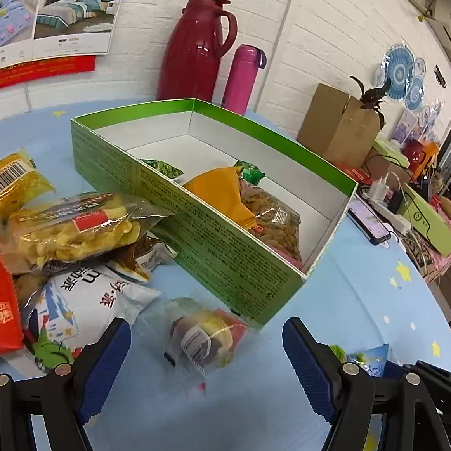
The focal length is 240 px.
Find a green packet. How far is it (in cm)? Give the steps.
Position in the image: (249, 172)
Endpoints: (236, 161), (260, 181)
Span in pixels = √((260 − 236)² + (181 − 161)²) = 31 px
Physical span ≈ 3.4 cm
Depth = focal length × physical span ÷ span in pixels = 240 × 3.4 ÷ 31 = 26.3 cm
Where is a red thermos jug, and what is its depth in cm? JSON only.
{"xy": [178, 83], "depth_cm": 41.6}
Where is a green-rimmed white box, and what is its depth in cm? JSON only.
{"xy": [198, 137], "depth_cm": 36.2}
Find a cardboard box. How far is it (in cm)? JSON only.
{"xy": [338, 130], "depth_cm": 59.6}
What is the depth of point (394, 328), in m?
0.20
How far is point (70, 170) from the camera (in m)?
0.25
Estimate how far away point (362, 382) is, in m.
0.06
